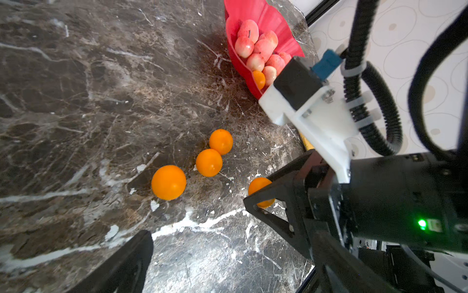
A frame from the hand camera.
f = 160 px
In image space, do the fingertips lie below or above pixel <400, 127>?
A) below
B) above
A
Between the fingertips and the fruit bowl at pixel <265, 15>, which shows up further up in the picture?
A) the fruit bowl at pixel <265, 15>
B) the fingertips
A
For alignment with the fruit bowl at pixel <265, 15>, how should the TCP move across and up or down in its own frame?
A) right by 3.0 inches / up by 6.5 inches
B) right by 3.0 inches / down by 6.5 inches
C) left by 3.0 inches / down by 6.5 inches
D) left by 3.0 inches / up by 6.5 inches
A
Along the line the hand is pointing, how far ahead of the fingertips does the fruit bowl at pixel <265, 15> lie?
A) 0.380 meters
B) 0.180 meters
A
